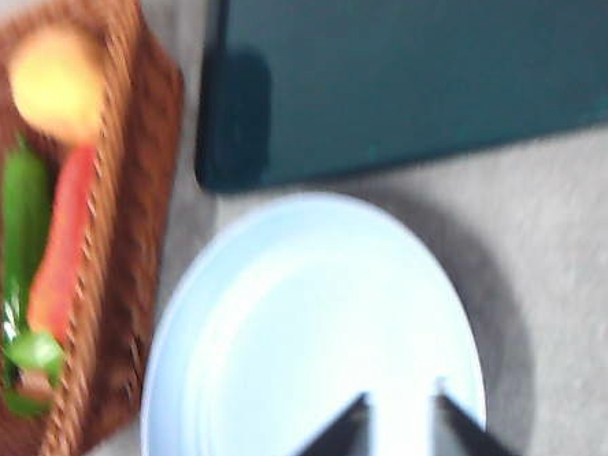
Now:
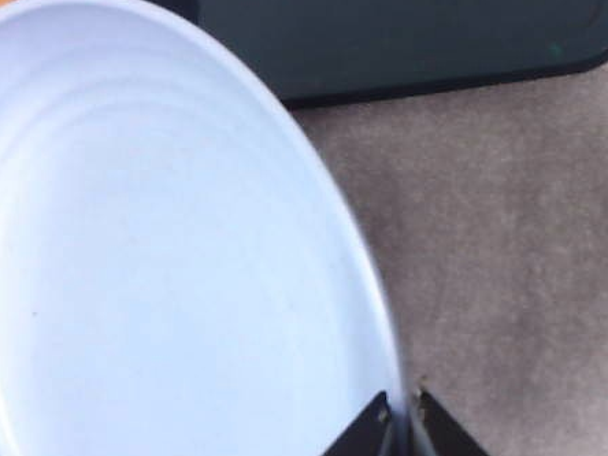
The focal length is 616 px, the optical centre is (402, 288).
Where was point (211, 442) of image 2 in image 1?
out of view
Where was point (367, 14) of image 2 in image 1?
[416, 80]
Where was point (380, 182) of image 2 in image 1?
[437, 246]
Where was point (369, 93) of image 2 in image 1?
[422, 158]
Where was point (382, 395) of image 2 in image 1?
on the gripper
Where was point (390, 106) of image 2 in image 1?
[444, 168]
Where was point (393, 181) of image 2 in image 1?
[450, 244]
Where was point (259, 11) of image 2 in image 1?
[317, 86]
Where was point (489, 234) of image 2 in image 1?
[548, 296]
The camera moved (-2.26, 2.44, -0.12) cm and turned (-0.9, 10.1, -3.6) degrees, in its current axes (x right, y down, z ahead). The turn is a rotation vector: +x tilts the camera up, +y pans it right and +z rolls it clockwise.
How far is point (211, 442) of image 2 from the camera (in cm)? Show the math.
In image 1: out of view, so can't triangulate
Depth ≈ 18.0 cm
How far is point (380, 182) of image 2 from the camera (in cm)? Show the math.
In image 1: (437, 246)
Lens distortion: small
With the camera's turn undone = (437, 246) rotated by (0.9, -10.1, 3.6) degrees = (331, 235)
Parallax in y = 235 - 182 = 53 px
Pixels from centre = 235 - 288 = -53 px
Depth = (focal length × move down - pixels from centre × move ahead) / parallax = (616 × 2.44 - (-53) × (-0.12)) / 53 = (1503.04 - 6.36) / 53 = 1496.68 / 53 = 28.2 cm
